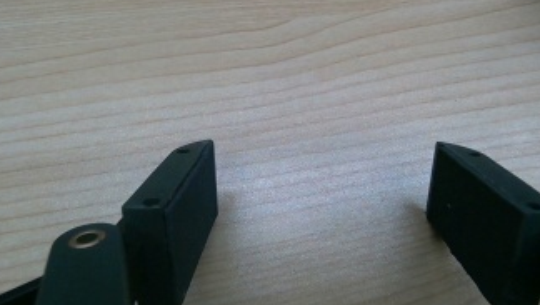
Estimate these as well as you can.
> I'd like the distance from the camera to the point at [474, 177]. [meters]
0.074 meters.
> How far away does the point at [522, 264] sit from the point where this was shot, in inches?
2.5 inches from the camera.
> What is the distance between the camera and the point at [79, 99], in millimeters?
Approximately 136 millimeters.
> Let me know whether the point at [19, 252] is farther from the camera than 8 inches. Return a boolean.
False
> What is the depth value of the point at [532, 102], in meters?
That's 0.128 meters.
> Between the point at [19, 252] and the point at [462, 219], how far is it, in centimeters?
About 12.2 centimeters apart.
